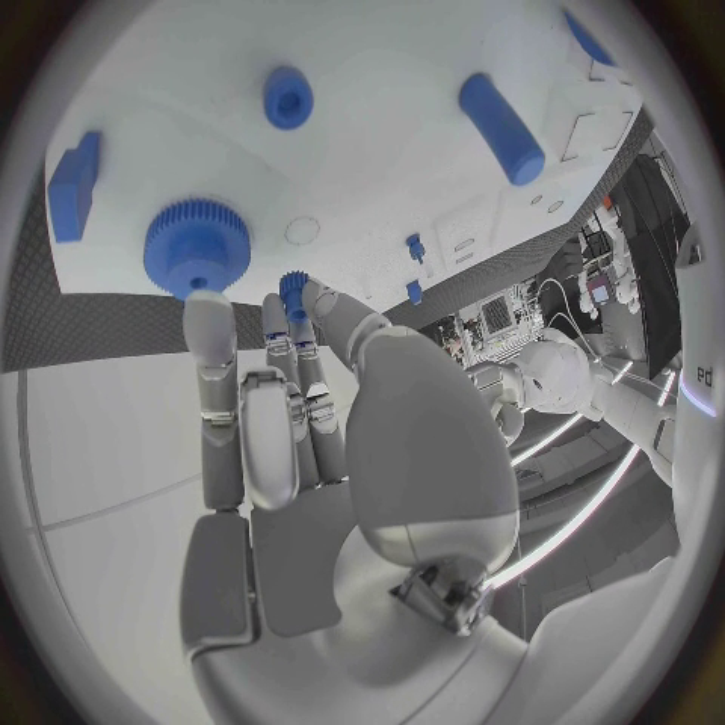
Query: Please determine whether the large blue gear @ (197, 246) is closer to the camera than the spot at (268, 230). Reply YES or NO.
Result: YES
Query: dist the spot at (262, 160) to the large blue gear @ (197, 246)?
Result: 4.5 cm
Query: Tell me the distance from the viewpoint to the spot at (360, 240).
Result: 15.6 cm
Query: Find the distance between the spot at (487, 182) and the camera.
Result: 11.6 cm
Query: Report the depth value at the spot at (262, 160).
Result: 6.8 cm
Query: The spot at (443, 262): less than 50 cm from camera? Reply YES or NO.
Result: YES
